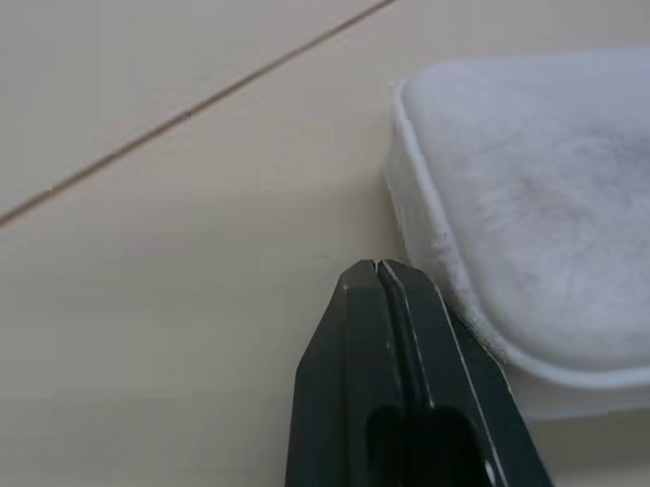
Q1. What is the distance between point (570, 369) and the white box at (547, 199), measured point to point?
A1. Best guess: 3 cm.

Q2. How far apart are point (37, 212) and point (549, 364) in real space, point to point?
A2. Close to 14 cm.

